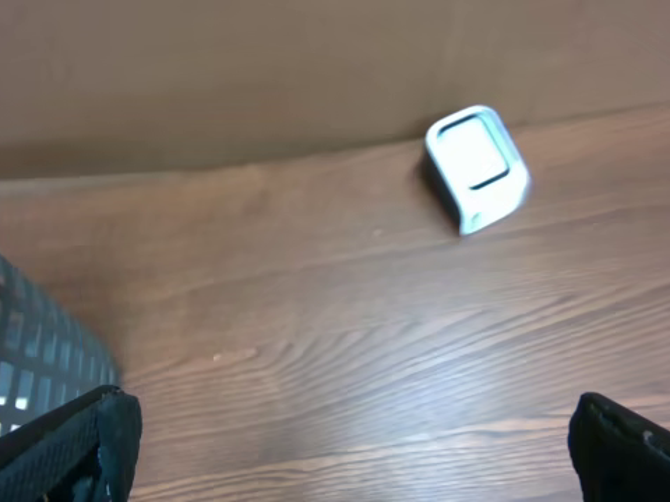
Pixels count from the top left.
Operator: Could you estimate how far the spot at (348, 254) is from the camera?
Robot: approx. 0.554 metres
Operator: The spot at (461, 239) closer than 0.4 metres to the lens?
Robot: no
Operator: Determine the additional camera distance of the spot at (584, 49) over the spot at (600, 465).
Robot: approx. 0.445 metres
